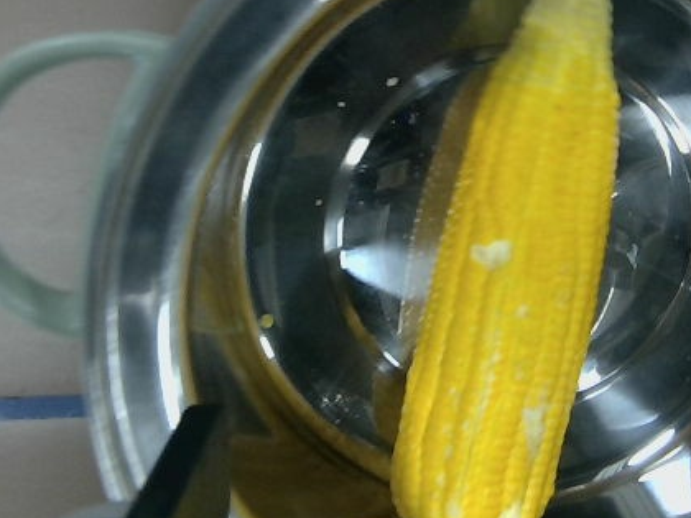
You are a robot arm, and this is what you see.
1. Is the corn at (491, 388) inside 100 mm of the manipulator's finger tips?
Yes.
